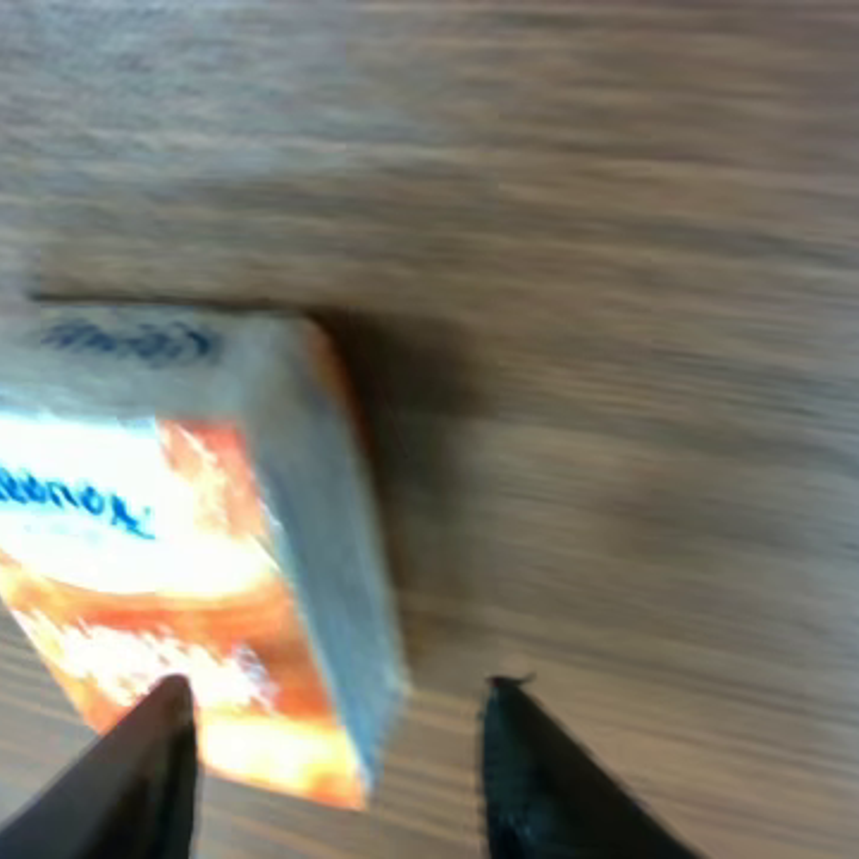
object length the orange Kleenex tissue pack @ column 125, row 433	8.2 centimeters
distance camera to the orange Kleenex tissue pack @ column 125, row 433	8.0 centimeters
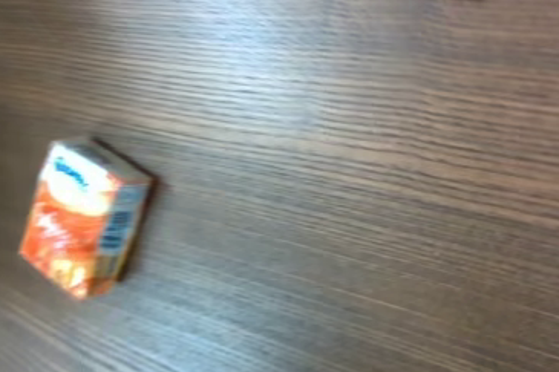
distance camera to the orange Kleenex tissue pack @ column 91, row 195	24.0 centimeters
